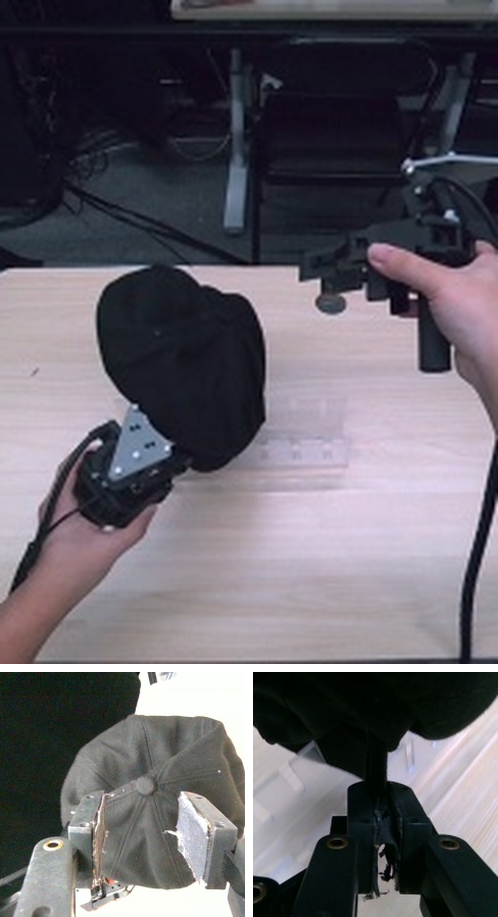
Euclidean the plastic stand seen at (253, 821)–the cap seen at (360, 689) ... 17 centimeters
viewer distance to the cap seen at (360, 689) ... 6 centimeters
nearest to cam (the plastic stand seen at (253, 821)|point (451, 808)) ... the plastic stand seen at (253, 821)
